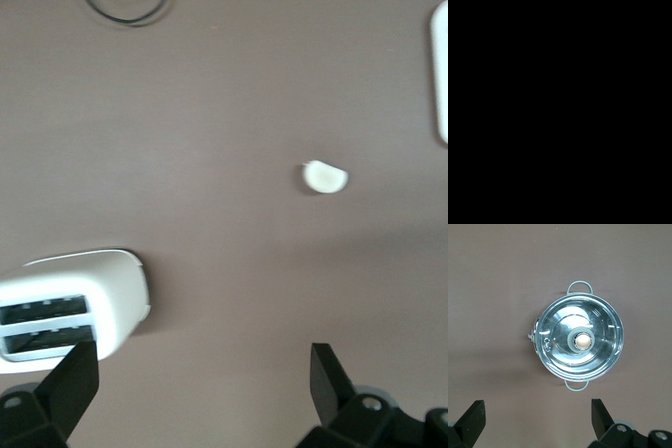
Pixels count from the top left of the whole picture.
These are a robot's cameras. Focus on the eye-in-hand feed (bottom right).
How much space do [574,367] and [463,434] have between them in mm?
463

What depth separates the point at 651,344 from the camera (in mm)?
654

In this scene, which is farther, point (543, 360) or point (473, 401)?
point (473, 401)

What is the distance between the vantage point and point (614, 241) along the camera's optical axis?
612mm

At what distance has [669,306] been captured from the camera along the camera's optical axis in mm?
646

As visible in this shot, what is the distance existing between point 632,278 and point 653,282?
0.251ft

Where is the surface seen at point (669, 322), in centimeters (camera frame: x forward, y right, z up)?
(65.1, 38.6, 4.8)

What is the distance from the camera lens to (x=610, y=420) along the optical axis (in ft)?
0.384

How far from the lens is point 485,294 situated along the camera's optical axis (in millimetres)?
596

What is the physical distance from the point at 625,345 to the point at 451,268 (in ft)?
2.125

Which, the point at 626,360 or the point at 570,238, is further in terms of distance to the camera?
the point at 626,360

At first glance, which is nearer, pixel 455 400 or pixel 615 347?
pixel 615 347

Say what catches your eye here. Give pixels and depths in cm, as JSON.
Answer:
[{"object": "lidded steel pot", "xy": [579, 341], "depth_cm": 45.0}]

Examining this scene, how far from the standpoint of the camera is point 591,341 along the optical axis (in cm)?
45.5

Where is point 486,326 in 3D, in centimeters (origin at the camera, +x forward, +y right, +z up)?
(60.6, -25.4, 3.3)

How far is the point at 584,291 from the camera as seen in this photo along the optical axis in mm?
620

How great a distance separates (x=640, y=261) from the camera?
624mm

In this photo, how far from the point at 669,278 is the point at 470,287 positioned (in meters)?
0.677
